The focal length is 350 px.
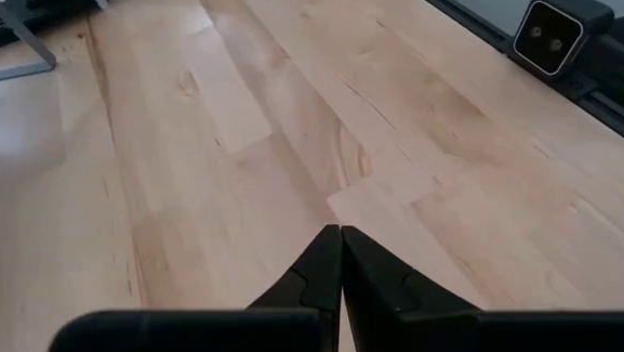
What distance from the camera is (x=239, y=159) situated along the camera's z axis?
286mm

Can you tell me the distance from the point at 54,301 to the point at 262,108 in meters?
0.216

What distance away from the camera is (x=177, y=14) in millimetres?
429

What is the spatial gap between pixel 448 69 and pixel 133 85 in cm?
31.1

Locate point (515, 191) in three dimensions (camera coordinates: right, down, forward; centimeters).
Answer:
(13.5, 1.0, 23.1)

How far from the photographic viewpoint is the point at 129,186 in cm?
29.2

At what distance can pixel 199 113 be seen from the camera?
325 mm

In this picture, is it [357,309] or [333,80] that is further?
[333,80]

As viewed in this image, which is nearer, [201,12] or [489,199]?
[489,199]

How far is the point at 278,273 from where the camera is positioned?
0.228 metres

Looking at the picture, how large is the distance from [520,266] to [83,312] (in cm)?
28.5

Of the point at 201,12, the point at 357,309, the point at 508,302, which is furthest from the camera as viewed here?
the point at 201,12

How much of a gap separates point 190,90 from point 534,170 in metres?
0.303

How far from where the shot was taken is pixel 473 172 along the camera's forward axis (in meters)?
0.244

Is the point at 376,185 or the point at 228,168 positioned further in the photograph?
the point at 228,168

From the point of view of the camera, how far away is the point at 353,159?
0.267 metres

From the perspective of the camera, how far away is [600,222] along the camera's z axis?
21.1 cm

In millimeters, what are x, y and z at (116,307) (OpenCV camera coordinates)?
(-134, 89, 235)

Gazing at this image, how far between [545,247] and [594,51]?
0.473 ft

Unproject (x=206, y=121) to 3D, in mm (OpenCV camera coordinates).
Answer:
(-96, -49, 318)

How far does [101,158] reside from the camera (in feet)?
1.035

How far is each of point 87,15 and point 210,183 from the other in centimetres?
36.5

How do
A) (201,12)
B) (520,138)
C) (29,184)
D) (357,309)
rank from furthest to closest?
(201,12) → (29,184) → (520,138) → (357,309)
